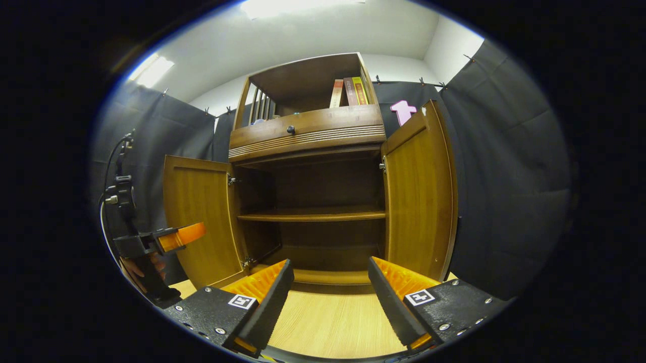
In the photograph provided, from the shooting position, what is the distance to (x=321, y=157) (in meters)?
0.567

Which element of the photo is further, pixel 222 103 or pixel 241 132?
pixel 222 103

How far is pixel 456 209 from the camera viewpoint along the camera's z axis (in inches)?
6.07

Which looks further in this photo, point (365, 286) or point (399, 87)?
point (399, 87)

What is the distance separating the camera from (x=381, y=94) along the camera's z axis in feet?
3.036

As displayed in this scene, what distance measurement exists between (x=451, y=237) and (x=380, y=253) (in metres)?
0.585

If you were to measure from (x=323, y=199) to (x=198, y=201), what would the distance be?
610mm

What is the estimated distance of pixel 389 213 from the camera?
426 mm

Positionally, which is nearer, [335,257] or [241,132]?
[241,132]

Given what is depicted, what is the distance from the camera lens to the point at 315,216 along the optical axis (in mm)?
525

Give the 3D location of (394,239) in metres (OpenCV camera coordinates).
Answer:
(0.190, 0.168, 0.389)

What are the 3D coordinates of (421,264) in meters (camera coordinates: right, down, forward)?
(0.172, 0.161, 0.216)

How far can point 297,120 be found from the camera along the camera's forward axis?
50.4 cm

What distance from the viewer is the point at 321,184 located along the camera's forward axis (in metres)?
0.866

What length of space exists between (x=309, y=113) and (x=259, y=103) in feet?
1.557

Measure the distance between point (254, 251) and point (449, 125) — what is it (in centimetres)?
147.8

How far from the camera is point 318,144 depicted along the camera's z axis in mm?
484

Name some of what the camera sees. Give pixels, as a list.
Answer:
- floor [328, 322]
